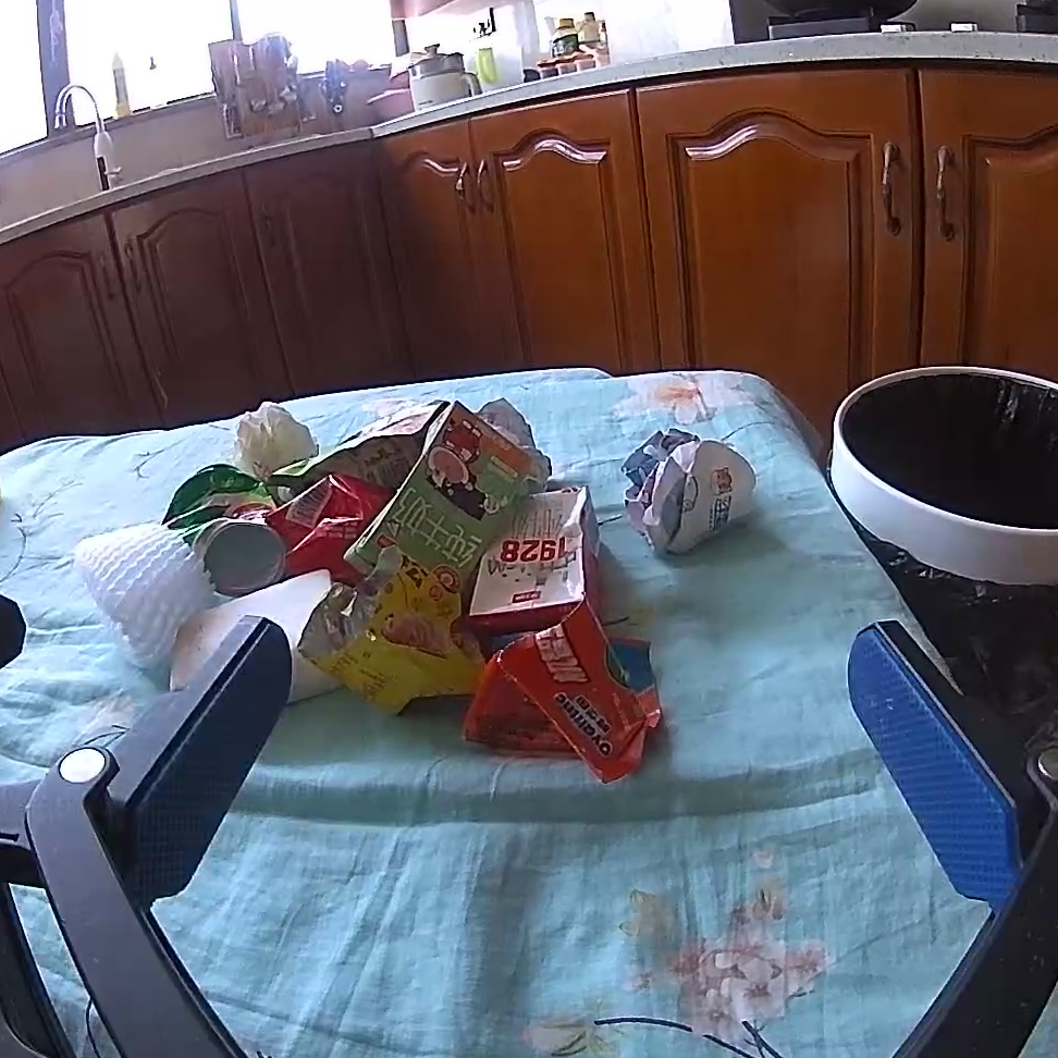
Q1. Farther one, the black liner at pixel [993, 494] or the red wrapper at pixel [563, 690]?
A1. The black liner.

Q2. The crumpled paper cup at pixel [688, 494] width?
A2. Approximately 6.4cm.

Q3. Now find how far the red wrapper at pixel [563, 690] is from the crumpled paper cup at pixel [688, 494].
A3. Approximately 13.2cm.

